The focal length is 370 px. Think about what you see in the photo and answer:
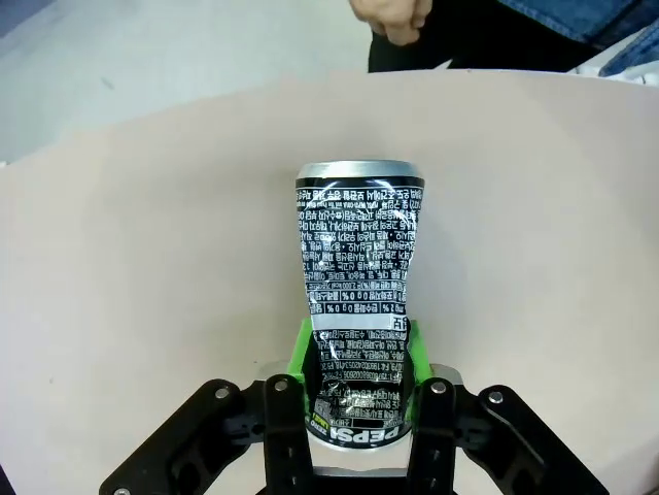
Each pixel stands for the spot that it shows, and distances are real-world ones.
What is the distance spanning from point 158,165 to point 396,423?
16.5 cm

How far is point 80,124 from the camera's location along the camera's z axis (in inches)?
41.44

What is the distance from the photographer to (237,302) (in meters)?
0.182

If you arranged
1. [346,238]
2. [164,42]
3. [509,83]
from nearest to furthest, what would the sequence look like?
[346,238] < [509,83] < [164,42]

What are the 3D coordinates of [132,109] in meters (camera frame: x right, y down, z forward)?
(-0.646, -0.469, 1.046)

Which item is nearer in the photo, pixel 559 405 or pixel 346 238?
pixel 346 238

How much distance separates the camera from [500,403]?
0.096 metres

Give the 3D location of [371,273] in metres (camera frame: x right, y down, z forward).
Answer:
(0.014, 0.007, 0.127)

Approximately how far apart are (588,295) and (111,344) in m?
0.275

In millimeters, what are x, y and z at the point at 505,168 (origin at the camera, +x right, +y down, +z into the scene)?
(90, -43, 174)

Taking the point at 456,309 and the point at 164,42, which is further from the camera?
the point at 164,42

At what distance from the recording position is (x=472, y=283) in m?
0.179

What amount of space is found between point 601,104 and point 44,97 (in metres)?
1.635

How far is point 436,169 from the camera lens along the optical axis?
0.175 meters

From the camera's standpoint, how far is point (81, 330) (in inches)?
7.28

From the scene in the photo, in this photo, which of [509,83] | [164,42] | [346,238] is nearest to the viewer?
[346,238]

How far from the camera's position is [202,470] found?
0.289ft

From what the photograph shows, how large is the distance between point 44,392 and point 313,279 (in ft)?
0.708

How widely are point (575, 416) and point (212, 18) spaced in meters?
1.324

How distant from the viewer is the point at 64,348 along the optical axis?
18.6 cm

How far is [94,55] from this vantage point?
3.434 ft

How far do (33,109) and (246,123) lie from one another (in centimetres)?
151.7
